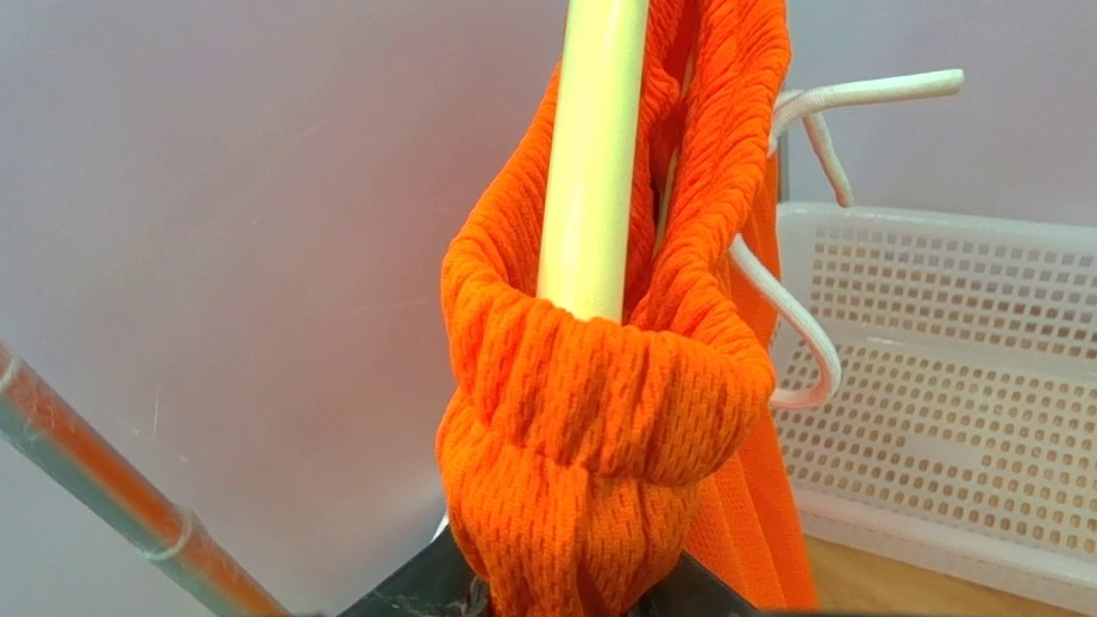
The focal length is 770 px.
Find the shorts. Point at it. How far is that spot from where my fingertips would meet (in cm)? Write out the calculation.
Where the fingertips would meet: at (567, 506), depth: about 14.9 cm
Shorts: at (597, 510), depth: about 7.9 cm
Ahead = object depth - fingertip depth = 7.9 - 14.9 = -7.0 cm
Right of the fingertips: about 0.3 cm
Down from the fingertips: about -0.8 cm
Straight-line distance = sqrt(ahead^2 + right^2 + down^2) = sqrt((-7.0)^2 + 0.3^2 + (-0.8)^2) = 7.1 cm
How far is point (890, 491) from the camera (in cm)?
53.6
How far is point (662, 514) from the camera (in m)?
0.08
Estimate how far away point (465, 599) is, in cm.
9.0
